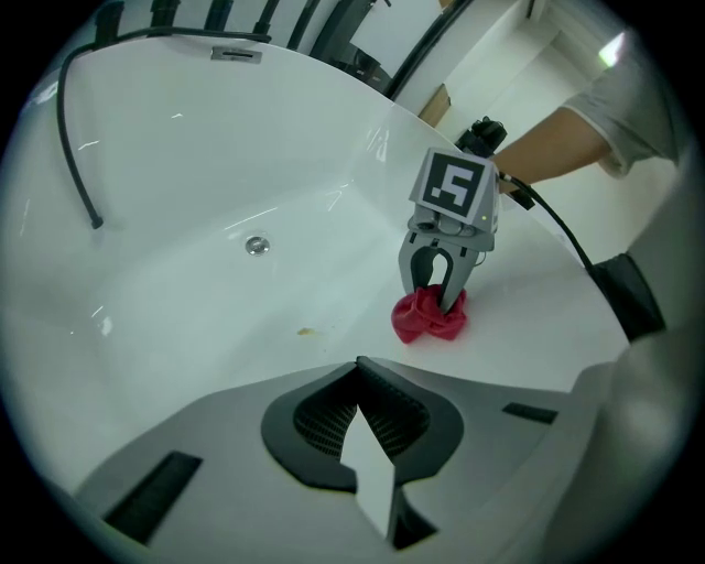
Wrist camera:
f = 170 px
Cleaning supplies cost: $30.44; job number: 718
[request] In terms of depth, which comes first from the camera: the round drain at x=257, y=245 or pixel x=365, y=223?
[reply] the round drain at x=257, y=245
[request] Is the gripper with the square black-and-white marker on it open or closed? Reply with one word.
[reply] Closed
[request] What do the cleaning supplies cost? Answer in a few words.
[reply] $30.44
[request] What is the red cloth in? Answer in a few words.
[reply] In a white tub
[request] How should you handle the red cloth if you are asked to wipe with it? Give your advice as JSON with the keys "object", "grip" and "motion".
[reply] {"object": "red cloth", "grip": "pinch a bunched fold firmly", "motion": "press lightly and wipe in smooth strokes"}
